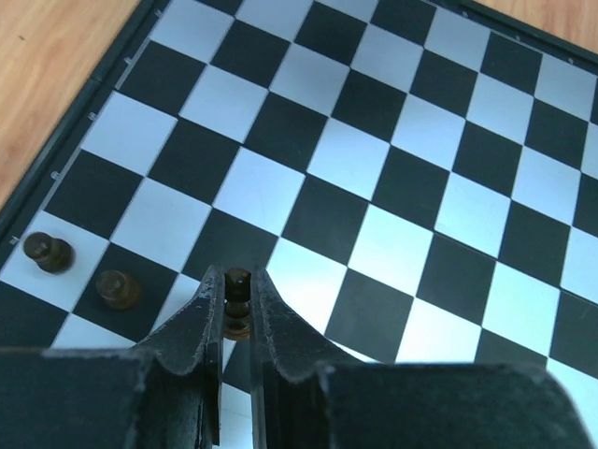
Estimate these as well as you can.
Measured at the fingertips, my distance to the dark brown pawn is 1.5 cm.
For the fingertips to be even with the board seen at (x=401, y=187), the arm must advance 6.8 cm.
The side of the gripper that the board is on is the right.
